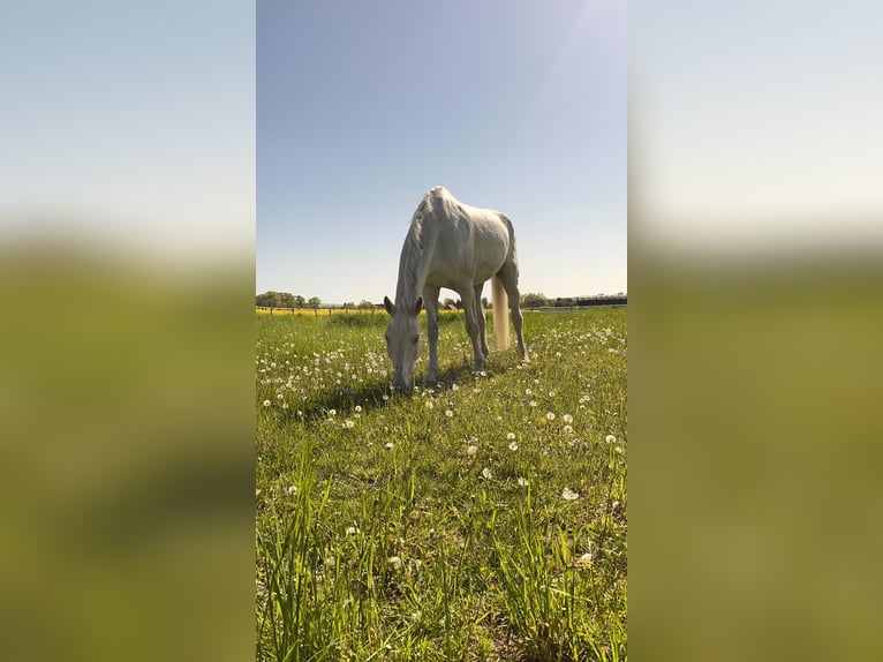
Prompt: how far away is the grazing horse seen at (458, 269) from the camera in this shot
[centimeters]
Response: 425 cm

